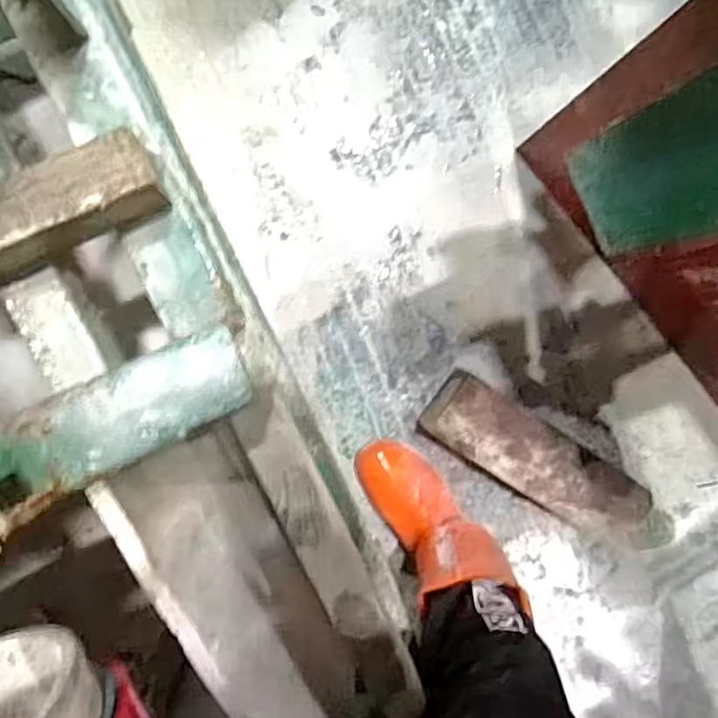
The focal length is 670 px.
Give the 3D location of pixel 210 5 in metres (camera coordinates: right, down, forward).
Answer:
(-0.178, -0.424, 0.806)

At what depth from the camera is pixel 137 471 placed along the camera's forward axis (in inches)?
17.77

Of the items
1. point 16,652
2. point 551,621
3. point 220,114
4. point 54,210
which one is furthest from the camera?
point 551,621

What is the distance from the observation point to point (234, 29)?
811 millimetres

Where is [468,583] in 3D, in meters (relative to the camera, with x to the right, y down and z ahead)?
(0.106, 0.218, 0.651)

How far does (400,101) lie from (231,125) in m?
0.21

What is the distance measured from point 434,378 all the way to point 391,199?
231 millimetres

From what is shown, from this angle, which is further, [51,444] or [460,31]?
[460,31]

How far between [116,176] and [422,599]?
509mm

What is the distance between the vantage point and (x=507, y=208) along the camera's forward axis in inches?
33.00

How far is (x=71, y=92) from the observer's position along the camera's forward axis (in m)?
0.44

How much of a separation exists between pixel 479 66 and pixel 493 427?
44.4cm

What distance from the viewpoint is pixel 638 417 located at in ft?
2.92

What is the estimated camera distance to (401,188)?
2.742ft

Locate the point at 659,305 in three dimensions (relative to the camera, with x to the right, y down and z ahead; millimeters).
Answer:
(382, -68, 854)

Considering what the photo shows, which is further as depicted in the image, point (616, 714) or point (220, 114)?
point (616, 714)

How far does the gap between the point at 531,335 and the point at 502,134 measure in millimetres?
256

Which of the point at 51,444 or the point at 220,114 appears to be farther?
the point at 220,114

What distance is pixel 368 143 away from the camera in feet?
2.72

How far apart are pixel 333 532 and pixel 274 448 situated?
0.08m

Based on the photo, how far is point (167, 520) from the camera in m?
0.45

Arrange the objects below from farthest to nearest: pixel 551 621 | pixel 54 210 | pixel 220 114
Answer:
pixel 551 621 > pixel 220 114 > pixel 54 210

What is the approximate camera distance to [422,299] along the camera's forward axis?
852 millimetres
